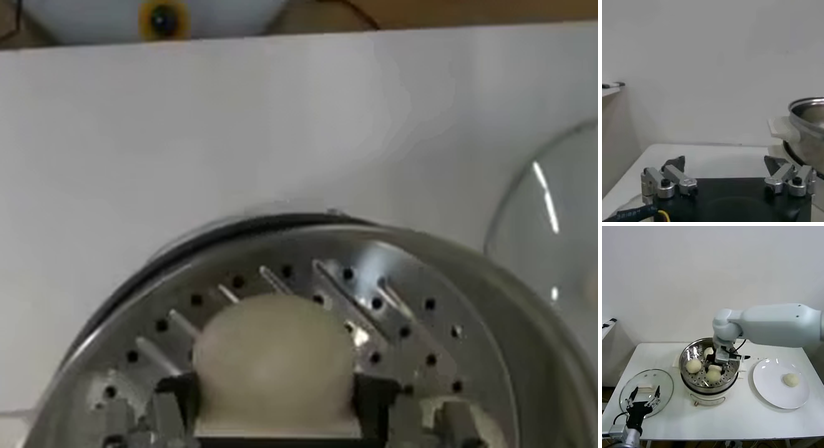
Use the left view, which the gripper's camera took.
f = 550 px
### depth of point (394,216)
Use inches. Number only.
19.0

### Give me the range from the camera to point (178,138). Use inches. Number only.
17.0

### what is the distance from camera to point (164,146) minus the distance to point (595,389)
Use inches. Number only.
6.2

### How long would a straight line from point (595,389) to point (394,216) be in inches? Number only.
9.3

